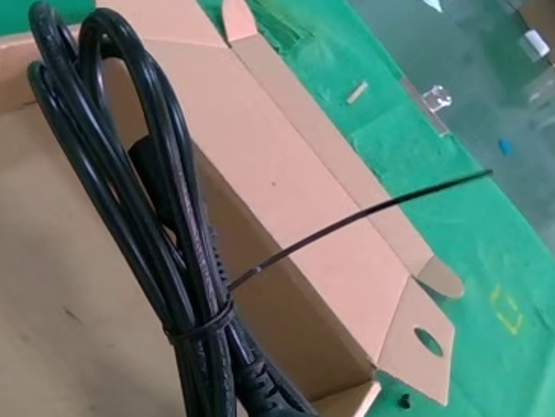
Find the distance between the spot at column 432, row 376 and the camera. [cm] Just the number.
34.7
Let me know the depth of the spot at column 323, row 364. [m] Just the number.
0.320
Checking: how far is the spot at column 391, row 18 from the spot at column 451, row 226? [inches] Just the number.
103.7
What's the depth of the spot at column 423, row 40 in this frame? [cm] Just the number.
309.9
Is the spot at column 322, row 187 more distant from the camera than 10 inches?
Yes.
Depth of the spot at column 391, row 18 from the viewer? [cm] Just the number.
298.6
